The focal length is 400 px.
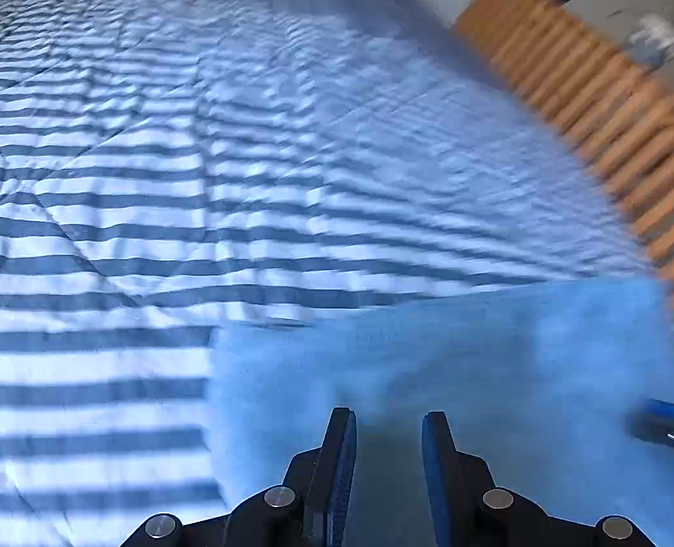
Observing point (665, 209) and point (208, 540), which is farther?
point (665, 209)

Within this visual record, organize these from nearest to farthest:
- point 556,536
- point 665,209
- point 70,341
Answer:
point 556,536 → point 70,341 → point 665,209

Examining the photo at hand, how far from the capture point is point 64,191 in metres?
0.215

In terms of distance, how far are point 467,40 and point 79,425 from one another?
1.397 meters

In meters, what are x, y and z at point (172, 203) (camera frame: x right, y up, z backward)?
(-0.112, 0.048, -0.248)

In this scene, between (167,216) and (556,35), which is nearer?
(167,216)

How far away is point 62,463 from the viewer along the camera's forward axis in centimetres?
13.1

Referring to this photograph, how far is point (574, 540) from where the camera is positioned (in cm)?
5.3

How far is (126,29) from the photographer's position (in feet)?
1.229

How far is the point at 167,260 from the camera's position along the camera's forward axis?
22.2 cm

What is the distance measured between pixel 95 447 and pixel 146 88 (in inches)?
12.21

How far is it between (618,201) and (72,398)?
0.898 meters

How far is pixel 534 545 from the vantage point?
0.172 feet

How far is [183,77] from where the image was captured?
34.6 cm

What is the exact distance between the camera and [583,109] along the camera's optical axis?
2.433 feet

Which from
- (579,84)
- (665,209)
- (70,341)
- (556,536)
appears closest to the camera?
(556,536)

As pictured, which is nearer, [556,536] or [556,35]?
[556,536]

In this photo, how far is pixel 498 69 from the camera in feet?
3.247

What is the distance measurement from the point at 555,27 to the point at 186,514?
1219 millimetres

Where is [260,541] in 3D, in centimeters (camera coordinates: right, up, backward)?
(-1.6, -4.8, -5.9)

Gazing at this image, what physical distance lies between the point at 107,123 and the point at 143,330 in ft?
0.626

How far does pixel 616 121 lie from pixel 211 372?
90.2 cm

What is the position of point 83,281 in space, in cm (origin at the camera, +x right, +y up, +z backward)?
(-14.3, -0.1, -18.9)
